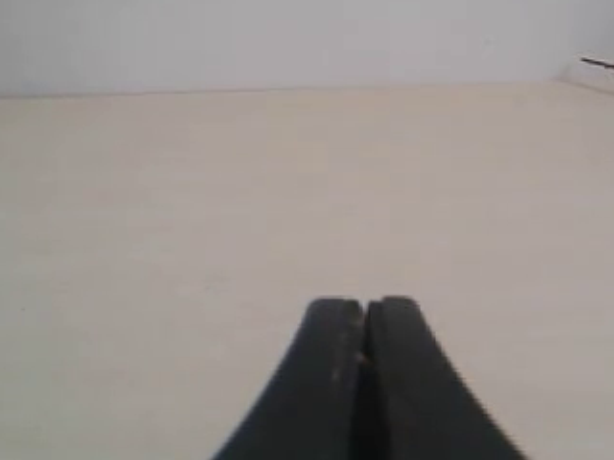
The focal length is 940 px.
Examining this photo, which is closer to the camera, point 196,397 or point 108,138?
point 196,397

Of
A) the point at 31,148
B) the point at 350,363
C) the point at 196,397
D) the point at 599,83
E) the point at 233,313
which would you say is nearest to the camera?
the point at 350,363

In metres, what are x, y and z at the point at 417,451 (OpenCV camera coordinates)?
(0.010, 0.019, 0.084)

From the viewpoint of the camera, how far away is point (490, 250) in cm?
51.1

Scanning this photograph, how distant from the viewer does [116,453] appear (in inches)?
15.79

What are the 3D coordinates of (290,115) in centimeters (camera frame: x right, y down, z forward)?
(-1.2, -7.9, 65.6)

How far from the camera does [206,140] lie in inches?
24.75

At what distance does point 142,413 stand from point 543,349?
0.592 ft

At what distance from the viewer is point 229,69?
69.3cm

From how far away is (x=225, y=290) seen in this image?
48.7 cm

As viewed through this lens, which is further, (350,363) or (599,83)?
(599,83)

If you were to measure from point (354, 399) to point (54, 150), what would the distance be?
21.90 inches

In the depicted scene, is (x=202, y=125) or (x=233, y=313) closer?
(x=233, y=313)

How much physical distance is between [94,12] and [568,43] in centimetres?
34.3

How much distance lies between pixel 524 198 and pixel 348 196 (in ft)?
0.34

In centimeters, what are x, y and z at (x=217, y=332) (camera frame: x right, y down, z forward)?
(-4.2, 4.8, 46.1)

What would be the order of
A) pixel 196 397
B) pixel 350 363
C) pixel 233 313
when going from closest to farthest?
pixel 350 363, pixel 196 397, pixel 233 313

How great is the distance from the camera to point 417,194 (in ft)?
1.84

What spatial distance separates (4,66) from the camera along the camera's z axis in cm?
69.6

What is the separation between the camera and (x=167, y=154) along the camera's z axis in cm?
61.4

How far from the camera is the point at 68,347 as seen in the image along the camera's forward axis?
45.5cm

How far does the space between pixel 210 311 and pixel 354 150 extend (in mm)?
181

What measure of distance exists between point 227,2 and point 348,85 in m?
0.11
